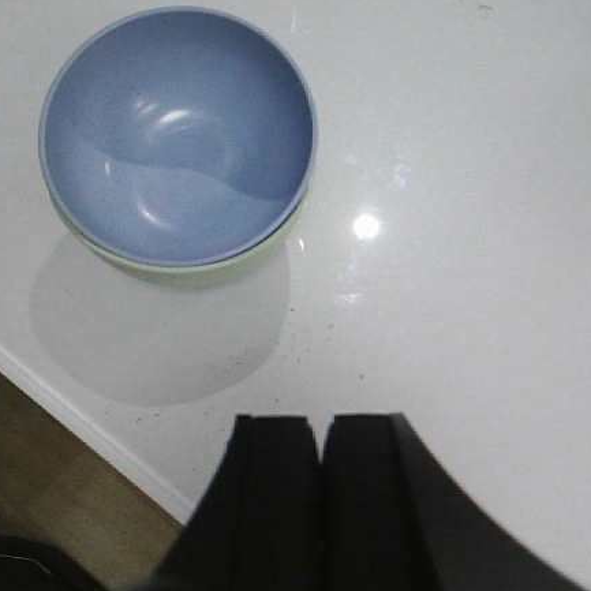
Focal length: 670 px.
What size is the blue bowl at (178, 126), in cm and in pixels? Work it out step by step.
Real size ≈ 13.2 cm
Edge pixels: (40, 139), (314, 139)
Size in the image = 314 - 40 = 274 px
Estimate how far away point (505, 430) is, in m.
0.348
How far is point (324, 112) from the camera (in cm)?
43.7
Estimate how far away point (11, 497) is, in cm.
101.0
